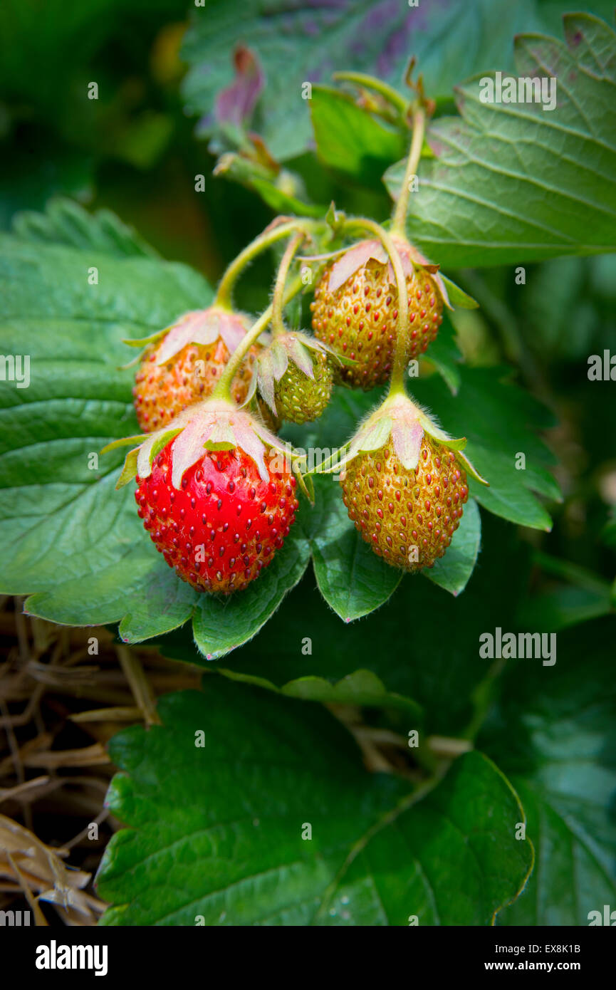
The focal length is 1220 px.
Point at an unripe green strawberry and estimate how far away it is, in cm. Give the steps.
Pixel: (404, 483)
Opposite edges: (394, 394), (416, 568)
Size in pixels = sqrt((416 - 394)^2 + (568 - 394)^2) = 175 px
Real size: about 2.9 cm
Distance from the camera = focal length * real size / size in pixels = 1220 * 2.9 / 175 = 20.2 cm
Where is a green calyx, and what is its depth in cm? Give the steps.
Pixel: (400, 436)
Opposite edges: (315, 469), (466, 438)
Size in pixels = sqrt((466 - 315)^2 + (469 - 438)^2) = 154 px
Real size: about 2.5 cm
Distance from the camera = focal length * real size / size in pixels = 1220 * 2.5 / 154 = 19.8 cm
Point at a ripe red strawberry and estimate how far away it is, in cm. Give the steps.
Pixel: (214, 496)
Opposite edges: (196, 407), (236, 589)
Size in pixels = sqrt((236 - 196)^2 + (589 - 407)^2) = 186 px
Real size: about 3.0 cm
Distance from the camera = focal length * real size / size in pixels = 1220 * 3.0 / 186 = 19.7 cm
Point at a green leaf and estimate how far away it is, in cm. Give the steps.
Pixel: (275, 812)
Opposite edges: (109, 797), (531, 857)
Size in pixels = sqrt((531 - 109)^2 + (857 - 797)^2) = 426 px
Real size: about 8.1 cm
Distance from the camera = focal length * real size / size in pixels = 1220 * 8.1 / 426 = 23.2 cm
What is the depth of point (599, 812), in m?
0.258
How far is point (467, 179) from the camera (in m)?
0.233
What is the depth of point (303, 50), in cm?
30.4
